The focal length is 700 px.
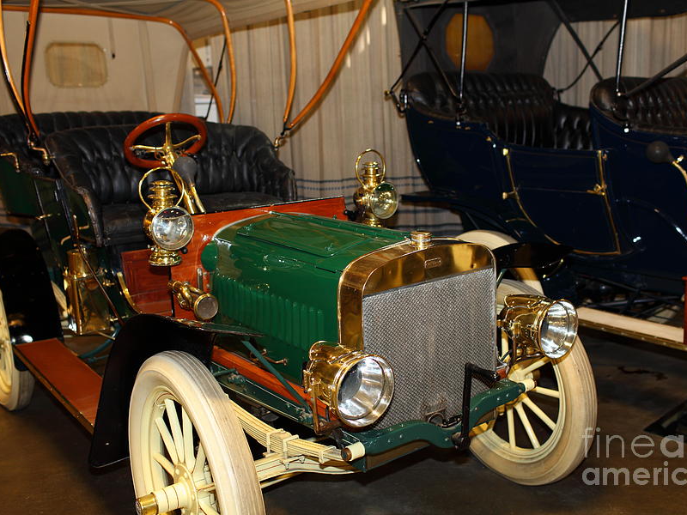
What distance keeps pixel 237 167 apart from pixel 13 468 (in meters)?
2.01

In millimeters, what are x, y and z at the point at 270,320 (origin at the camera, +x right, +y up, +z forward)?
(-239, -208, 2303)

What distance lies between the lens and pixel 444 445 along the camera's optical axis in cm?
202

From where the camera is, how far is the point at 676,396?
3.28m

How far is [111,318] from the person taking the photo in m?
3.15

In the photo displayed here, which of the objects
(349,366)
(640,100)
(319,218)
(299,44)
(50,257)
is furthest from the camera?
(299,44)

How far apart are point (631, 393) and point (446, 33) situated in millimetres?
2700

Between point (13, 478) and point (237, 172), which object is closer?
point (13, 478)

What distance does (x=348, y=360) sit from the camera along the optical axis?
1735 millimetres

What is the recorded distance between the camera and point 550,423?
251 centimetres

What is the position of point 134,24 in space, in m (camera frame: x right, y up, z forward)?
(-1.33, 1.48, 4.45)

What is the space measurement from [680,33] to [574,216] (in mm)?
2868

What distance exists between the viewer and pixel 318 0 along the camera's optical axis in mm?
3137

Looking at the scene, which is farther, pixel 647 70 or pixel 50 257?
pixel 647 70

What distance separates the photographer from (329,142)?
510 centimetres

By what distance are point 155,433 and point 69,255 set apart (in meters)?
1.28

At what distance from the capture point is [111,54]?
4436 millimetres

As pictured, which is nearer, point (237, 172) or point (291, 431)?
point (291, 431)

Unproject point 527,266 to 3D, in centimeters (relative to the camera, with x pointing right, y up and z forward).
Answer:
(65, -3, 244)

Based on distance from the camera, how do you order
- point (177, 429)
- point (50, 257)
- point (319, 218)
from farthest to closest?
point (50, 257) > point (319, 218) > point (177, 429)

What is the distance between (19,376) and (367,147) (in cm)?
287

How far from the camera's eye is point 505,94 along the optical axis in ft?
15.1

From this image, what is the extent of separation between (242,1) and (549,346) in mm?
2336
